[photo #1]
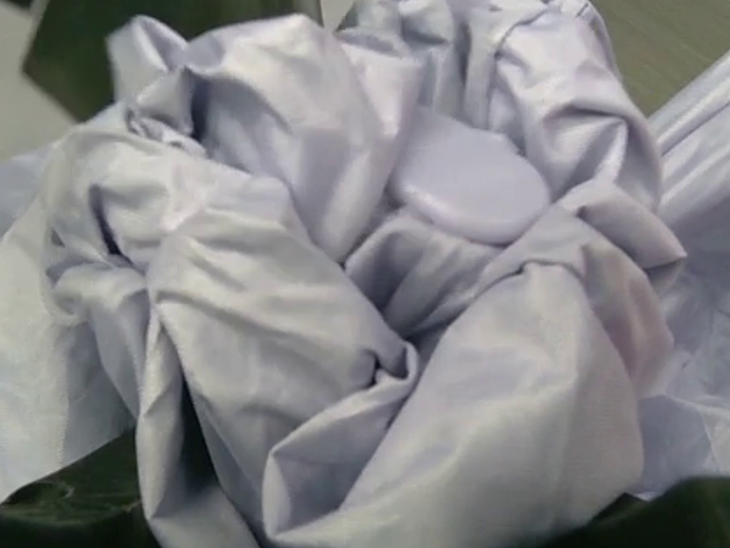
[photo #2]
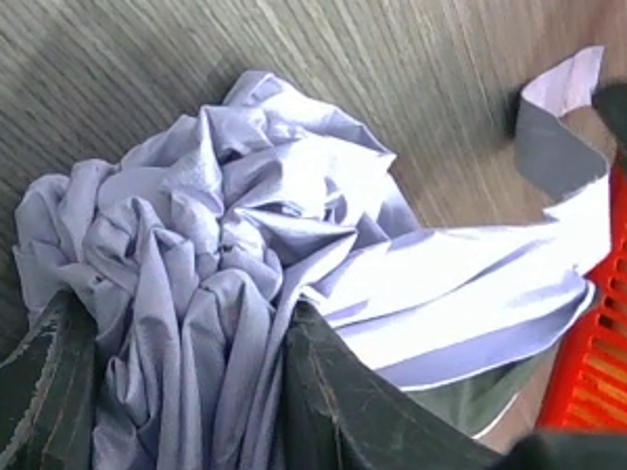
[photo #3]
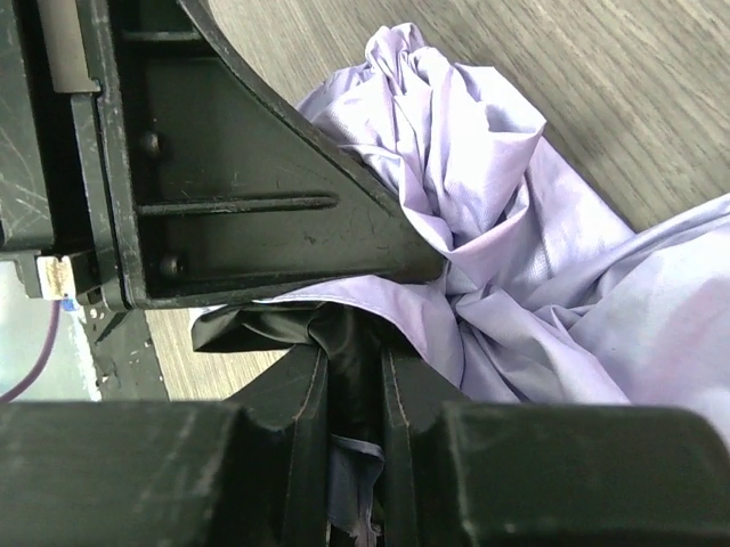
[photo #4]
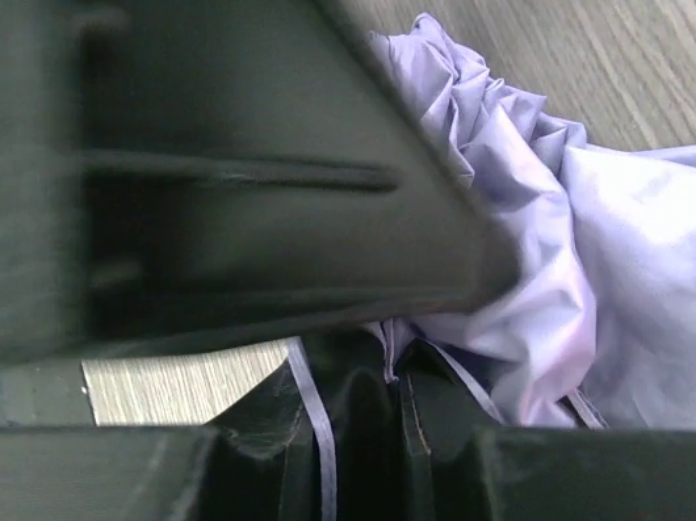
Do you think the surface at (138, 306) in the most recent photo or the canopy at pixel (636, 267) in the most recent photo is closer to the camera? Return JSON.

{"answer": "surface at (138, 306) in the most recent photo"}

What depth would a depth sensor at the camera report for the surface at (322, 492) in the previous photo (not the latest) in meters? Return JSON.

{"answer_m": 0.085}

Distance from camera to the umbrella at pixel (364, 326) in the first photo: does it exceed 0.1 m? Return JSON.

{"answer": false}

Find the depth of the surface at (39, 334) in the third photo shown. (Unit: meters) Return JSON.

{"answer_m": 0.462}

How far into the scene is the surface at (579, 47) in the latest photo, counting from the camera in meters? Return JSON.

{"answer_m": 0.157}

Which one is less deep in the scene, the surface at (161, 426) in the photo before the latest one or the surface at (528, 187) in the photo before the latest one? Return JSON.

{"answer": "surface at (161, 426) in the photo before the latest one"}

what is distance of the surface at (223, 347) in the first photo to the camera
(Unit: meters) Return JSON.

{"answer_m": 0.075}

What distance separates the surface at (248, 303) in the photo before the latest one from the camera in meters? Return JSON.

{"answer_m": 0.118}

